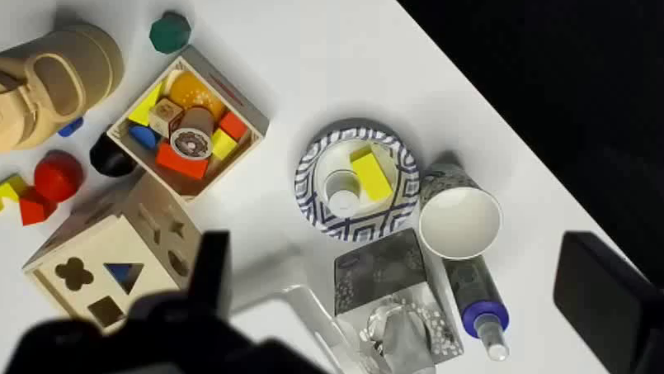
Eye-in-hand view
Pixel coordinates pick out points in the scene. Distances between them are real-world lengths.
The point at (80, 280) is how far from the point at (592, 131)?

1281 millimeters

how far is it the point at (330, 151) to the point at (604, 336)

624 millimeters

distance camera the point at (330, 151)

758 millimeters

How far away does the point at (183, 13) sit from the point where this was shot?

691 millimeters

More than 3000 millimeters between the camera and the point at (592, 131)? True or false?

false

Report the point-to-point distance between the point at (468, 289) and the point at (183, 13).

460 millimeters

